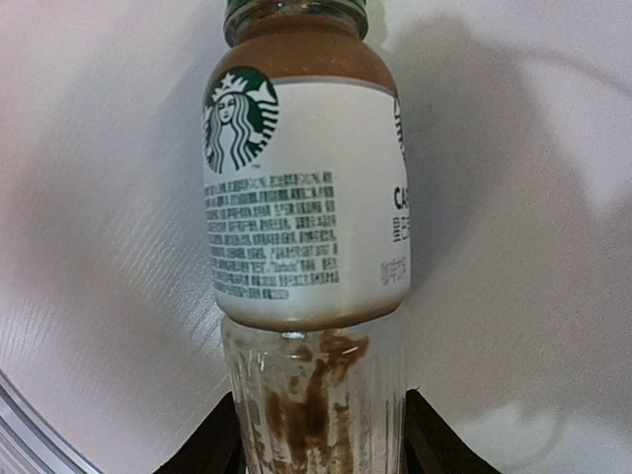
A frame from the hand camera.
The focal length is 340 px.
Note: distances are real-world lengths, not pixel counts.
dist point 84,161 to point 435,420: 0.153 meters
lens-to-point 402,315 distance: 0.117 meters
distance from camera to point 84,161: 0.115 meters
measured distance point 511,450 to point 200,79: 0.214 meters
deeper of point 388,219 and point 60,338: Point 60,338
